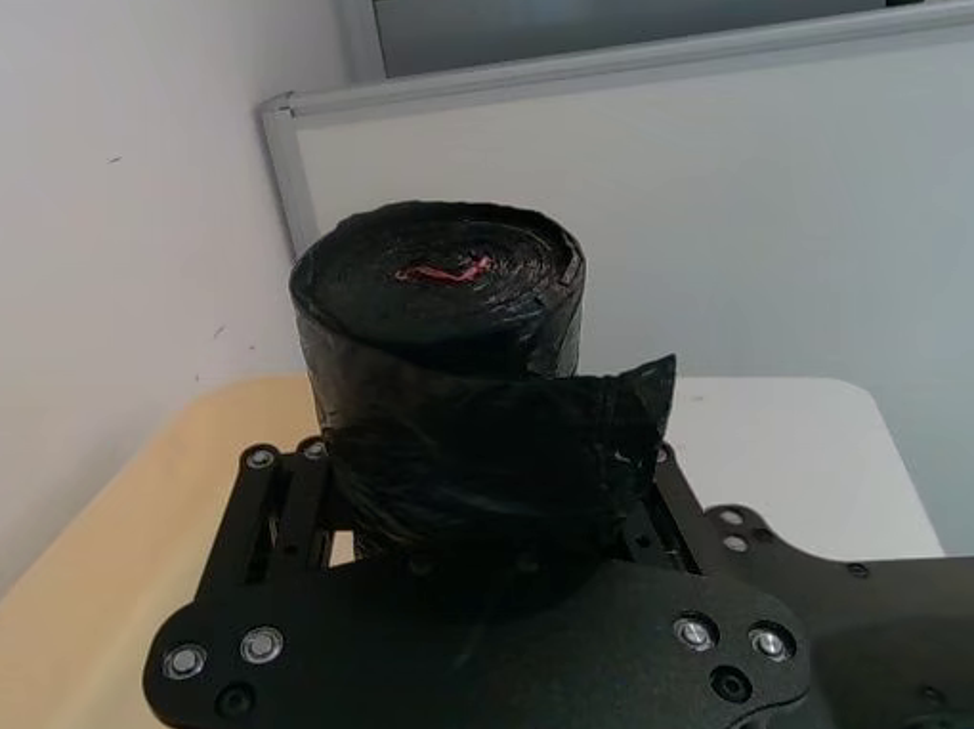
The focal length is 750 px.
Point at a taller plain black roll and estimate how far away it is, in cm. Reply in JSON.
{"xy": [466, 437], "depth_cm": 11.3}
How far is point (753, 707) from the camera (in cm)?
9.7
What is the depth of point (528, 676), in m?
0.101
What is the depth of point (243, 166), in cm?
69.8
